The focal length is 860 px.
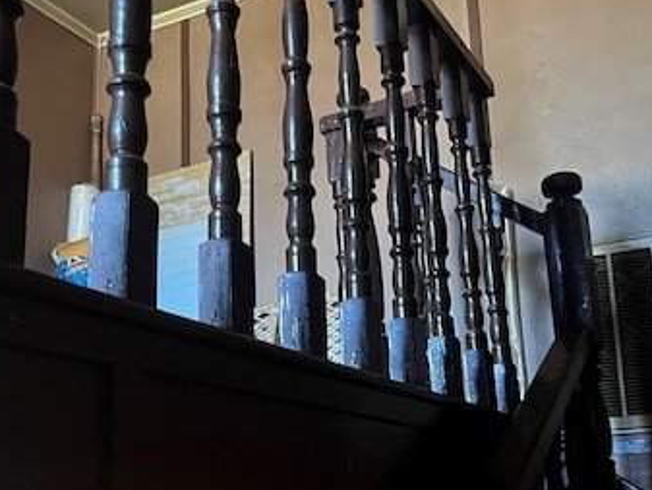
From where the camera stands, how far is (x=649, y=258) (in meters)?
2.76

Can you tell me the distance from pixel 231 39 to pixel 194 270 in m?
2.68

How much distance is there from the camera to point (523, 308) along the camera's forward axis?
2.97m

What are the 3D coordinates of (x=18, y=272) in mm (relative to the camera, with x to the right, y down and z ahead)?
(-245, 22, 682)

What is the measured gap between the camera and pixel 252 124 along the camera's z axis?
376 cm

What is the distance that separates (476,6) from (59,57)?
77.4 inches

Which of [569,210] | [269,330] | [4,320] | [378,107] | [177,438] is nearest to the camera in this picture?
[4,320]

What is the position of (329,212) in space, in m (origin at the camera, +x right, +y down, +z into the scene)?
(0.01, -0.13, 3.41)

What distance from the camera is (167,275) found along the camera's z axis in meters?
3.73

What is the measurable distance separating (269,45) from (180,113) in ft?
1.71

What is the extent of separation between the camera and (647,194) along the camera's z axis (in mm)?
2843

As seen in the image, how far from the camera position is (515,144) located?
314cm

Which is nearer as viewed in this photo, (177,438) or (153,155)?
(177,438)

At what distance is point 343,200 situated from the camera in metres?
1.35

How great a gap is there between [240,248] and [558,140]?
2.27 meters

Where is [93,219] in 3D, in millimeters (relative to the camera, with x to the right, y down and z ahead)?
(-233, -24, 865)

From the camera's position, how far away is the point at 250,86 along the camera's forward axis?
150 inches

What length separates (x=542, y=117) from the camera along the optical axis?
3.11 metres

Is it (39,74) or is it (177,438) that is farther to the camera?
(39,74)

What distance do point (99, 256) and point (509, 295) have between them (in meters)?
2.33

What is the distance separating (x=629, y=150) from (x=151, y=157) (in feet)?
6.91

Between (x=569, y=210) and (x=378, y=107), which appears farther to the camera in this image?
(x=378, y=107)

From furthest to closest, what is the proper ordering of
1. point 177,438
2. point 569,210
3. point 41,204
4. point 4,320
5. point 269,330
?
point 41,204 → point 269,330 → point 569,210 → point 177,438 → point 4,320
